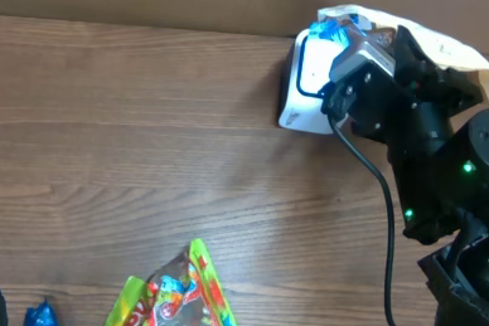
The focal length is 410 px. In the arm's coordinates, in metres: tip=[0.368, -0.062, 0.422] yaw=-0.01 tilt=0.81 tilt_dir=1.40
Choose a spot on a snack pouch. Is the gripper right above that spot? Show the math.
Snack pouch: at (170, 325)
Spot straight below the gripper: (156, 309)
Gap right in the picture ≈ 0.016 m
Gap up in the picture ≈ -0.017 m
Picture right, in the arm's axes = (cos(yaw), sin(yaw)) = (cos(-0.01), sin(-0.01)) = (1.000, -0.010)
Picture up, in the arm's axes = (-sin(yaw), cos(yaw)) = (0.010, 1.000)
Move = gap right * picture right + gap up * picture up = 0.016 * (1.000, -0.010) + (-0.017) * (0.010, 1.000) = (0.016, -0.017) m
Target = tip + move = (0.368, -0.062) + (0.016, -0.017) = (0.384, -0.079) m
Length of the move = sqrt(0.016^2 + (-0.017)^2) = 0.023 m
Lined up (within 0.02 m)? 0.023 >= 0.02, so no
